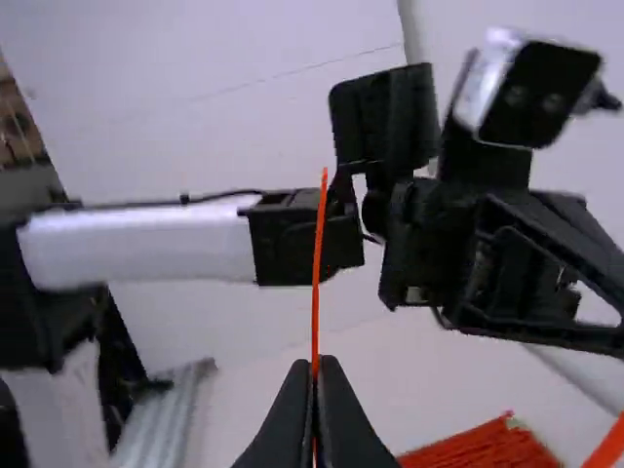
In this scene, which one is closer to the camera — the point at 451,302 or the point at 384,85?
the point at 451,302

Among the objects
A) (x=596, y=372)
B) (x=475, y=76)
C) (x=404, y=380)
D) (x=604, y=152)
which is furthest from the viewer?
(x=404, y=380)

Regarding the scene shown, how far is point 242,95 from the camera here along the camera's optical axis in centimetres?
78.9

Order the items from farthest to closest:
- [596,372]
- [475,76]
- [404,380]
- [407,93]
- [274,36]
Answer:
1. [274,36]
2. [404,380]
3. [596,372]
4. [407,93]
5. [475,76]

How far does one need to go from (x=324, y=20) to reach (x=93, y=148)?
0.54 m

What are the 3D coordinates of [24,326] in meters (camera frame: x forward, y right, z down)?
(0.291, -0.222, 0.067)

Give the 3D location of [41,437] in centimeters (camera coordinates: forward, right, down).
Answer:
(34.3, -24.6, 18.0)

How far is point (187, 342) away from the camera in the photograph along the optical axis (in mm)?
899

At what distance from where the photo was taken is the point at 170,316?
879 mm

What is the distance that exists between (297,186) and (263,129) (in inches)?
5.63

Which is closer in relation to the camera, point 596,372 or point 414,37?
point 596,372

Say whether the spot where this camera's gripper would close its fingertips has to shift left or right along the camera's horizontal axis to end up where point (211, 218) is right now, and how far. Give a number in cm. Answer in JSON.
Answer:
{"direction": "left", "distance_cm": 7.1}

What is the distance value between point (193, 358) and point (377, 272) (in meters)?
0.49

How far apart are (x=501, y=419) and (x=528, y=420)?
4.1cm

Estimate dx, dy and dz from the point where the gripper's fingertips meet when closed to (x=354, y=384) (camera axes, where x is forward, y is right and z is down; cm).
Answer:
(65.3, 8.0, 25.1)

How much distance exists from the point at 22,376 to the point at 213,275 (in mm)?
202

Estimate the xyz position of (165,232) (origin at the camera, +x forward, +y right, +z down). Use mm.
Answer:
(271, -105, -4)

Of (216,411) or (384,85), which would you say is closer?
(384,85)

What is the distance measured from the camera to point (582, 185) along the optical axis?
525 millimetres

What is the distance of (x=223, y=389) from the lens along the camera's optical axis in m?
0.84

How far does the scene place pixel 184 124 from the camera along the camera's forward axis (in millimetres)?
787

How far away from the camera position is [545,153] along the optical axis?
575mm

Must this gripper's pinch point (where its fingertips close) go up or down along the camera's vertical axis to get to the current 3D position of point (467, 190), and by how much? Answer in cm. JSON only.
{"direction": "up", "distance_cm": 5.6}

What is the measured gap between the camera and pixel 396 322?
91.6 centimetres

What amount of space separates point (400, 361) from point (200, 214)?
63.1 centimetres

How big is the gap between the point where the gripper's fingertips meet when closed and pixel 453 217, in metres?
0.10

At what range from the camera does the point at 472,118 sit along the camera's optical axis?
160 mm
